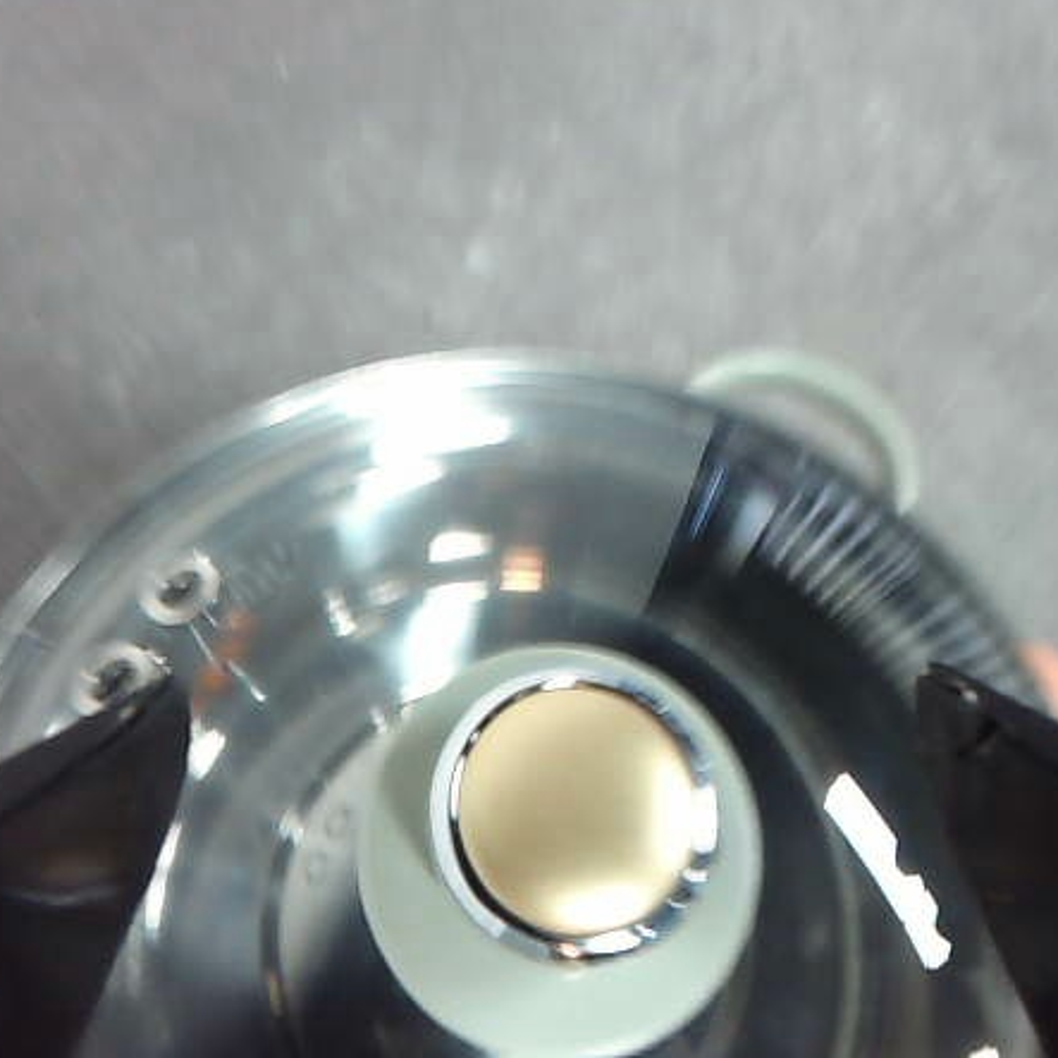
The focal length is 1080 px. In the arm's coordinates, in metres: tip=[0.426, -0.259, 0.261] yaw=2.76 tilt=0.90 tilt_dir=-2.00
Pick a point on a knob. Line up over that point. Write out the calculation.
Knob: at (574, 815)
Spot straight below the gripper: (537, 808)
Offset right in the picture ≈ 0.006 m
Offset up in the picture ≈ -0.002 m
Picture right, in the arm's axes = (cos(yaw), sin(yaw)) = (cos(2.76), sin(2.76)) = (-0.928, 0.372)
Picture up, in the arm's axes = (-sin(yaw), cos(yaw)) = (-0.372, -0.928)
Move = offset right × picture right + offset up × picture up = 0.006 × (-0.928, 0.372) + (-0.002) × (-0.372, -0.928) = (-0.005, 0.004) m
Goal = tip + move = (0.426, -0.259) + (-0.005, 0.004) = (0.421, -0.255) m
Distance to move = √((-0.005)² + 0.004²) = 0.006 m
Lined up to begin with (within 0.02 m)? 0.006 < 0.02, so yes
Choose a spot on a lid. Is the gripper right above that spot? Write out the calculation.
Lid: at (490, 462)
Spot straight below the gripper: (537, 808)
Offset right in the picture ≈ -0.010 m
Offset up in the picture ≈ 0.104 m
Picture right, in the arm's axes = (cos(yaw), sin(yaw)) = (cos(2.76), sin(2.76)) = (-0.928, 0.372)
Picture up, in the arm's axes = (-sin(yaw), cos(yaw)) = (-0.372, -0.928)
Move = offset right × picture right + offset up × picture up = -0.010 × (-0.928, 0.372) + 0.104 × (-0.372, -0.928) = (-0.029, -0.100) m
Goal = tip + move = (0.426, -0.259) + (-0.029, -0.100) = (0.397, -0.359) m
Distance to move = √((-0.029)² + (-0.100)²) = 0.104 m
Lined up (within 0.02 m)? 0.104 ≥ 0.02, so no
